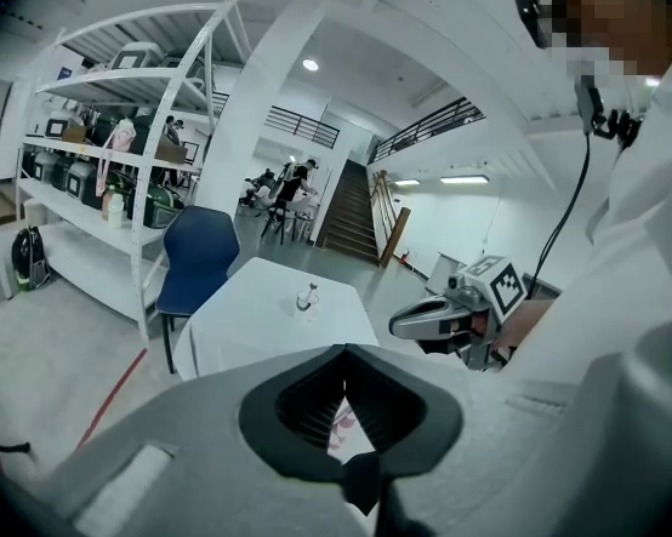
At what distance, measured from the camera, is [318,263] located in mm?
2631

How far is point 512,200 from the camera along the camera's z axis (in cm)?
217.2

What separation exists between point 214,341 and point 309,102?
7.312 m

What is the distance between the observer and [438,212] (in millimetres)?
3792

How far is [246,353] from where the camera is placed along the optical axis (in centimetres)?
48.1

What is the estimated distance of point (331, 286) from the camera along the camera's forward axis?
41.13 inches

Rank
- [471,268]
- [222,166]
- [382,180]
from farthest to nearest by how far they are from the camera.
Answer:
1. [382,180]
2. [222,166]
3. [471,268]

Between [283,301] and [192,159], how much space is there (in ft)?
18.666

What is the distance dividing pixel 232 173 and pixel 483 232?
3715 millimetres

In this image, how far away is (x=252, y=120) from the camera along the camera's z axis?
97.7 cm

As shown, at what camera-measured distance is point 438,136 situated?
2.670 metres

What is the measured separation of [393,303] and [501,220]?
2.427 m

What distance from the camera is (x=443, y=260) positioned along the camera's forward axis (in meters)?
3.118

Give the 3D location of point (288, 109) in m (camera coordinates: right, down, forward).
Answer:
(-1.736, -5.397, 4.923)

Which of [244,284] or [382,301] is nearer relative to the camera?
[244,284]

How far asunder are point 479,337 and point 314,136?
22.688ft

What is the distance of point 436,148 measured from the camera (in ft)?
9.446

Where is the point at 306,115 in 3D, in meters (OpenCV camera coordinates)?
(-1.099, -5.199, 5.066)

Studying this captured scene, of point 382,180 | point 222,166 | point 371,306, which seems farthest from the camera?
point 382,180

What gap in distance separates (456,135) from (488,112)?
1287mm

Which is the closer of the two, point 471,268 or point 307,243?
point 471,268

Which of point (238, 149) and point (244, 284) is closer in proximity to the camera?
point (244, 284)

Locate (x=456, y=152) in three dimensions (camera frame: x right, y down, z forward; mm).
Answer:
(2149, -2078, 2513)
